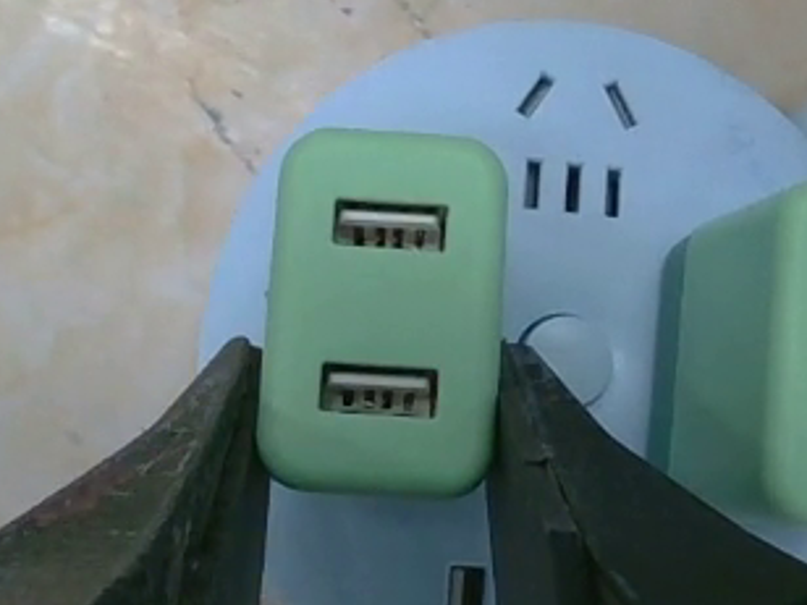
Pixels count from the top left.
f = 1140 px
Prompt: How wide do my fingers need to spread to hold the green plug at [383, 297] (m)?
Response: About 0.025 m.

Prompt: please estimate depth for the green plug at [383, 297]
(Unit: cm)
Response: Roughly 12.2 cm.

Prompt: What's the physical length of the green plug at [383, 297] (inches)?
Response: Around 1.5 in, longest side.

